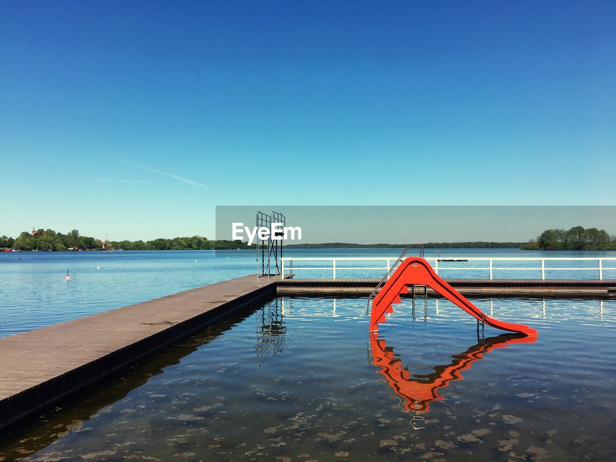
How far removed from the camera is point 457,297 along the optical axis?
10.8 m

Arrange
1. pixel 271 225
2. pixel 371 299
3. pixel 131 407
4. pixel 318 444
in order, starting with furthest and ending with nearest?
pixel 271 225, pixel 371 299, pixel 131 407, pixel 318 444

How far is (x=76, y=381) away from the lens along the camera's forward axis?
645 centimetres

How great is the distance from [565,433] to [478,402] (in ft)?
4.05

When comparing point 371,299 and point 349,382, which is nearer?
point 349,382

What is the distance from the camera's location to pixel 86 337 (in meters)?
8.73

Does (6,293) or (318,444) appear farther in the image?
(6,293)

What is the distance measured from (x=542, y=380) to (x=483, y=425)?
2.50m

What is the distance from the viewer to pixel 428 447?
4680 mm

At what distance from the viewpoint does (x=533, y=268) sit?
64.0 feet

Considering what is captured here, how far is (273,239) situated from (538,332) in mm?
16007

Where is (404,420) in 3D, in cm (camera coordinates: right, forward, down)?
(122, 541, 242)

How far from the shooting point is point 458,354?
8.95 m

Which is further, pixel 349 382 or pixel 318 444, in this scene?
pixel 349 382

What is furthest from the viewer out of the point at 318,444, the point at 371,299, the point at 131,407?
the point at 371,299

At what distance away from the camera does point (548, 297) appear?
18688mm

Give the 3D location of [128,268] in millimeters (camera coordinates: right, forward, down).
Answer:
(-25954, 61469, 5469)

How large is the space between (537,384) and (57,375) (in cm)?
735

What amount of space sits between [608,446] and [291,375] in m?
4.56

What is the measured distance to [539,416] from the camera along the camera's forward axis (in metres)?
5.52

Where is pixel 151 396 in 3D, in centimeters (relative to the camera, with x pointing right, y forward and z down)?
(-237, 643, 251)

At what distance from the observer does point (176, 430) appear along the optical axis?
5.11m

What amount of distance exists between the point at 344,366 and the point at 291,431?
121 inches
